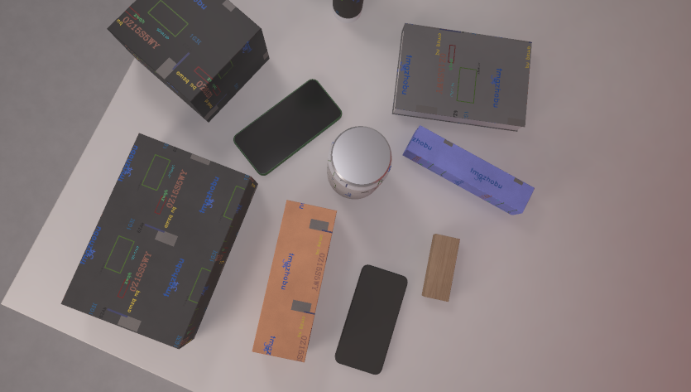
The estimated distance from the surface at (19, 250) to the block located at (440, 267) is 1.43 m.
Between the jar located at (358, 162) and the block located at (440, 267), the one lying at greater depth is the block.
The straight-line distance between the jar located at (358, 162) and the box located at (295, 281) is 0.18 m.
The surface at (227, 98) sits 0.70 m from the camera.
